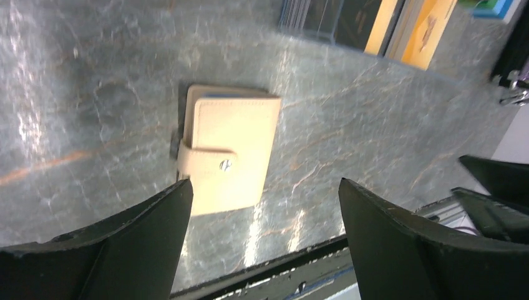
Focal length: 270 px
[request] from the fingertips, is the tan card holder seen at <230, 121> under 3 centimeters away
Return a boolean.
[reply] false
